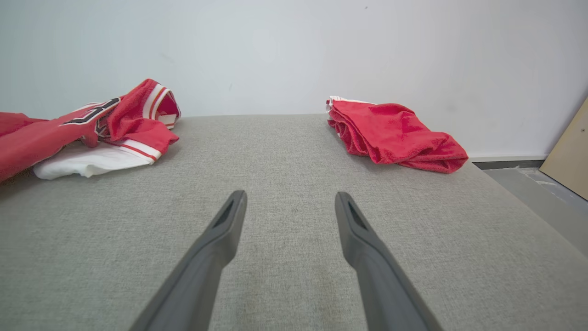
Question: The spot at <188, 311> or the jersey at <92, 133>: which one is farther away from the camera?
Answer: The jersey at <92, 133>.

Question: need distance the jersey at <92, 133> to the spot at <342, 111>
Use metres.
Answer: 0.311 metres.

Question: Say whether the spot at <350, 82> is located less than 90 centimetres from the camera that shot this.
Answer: Yes.

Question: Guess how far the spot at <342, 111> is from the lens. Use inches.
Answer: 12.4 inches.

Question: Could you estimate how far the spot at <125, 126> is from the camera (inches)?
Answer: 10.6 inches.

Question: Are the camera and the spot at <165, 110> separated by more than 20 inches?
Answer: No.

